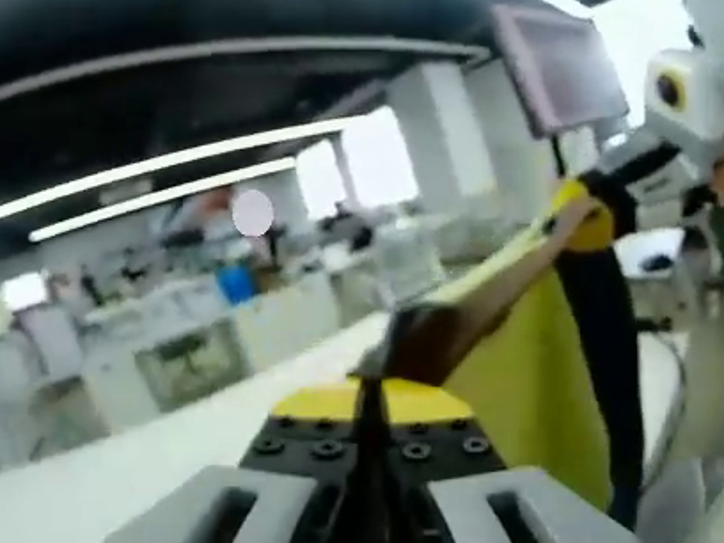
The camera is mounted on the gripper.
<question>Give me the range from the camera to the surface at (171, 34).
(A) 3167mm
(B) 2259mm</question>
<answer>(B) 2259mm</answer>
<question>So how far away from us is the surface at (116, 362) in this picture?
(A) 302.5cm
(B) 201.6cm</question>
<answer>(B) 201.6cm</answer>
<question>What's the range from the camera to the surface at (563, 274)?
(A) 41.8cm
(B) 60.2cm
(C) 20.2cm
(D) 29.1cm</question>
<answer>(C) 20.2cm</answer>
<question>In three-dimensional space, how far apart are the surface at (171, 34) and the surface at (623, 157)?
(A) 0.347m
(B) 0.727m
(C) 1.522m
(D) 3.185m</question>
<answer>(D) 3.185m</answer>
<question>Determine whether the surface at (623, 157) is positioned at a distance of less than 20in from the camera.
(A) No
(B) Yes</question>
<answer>(B) Yes</answer>
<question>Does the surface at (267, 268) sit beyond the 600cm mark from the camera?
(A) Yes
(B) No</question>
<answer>(B) No</answer>
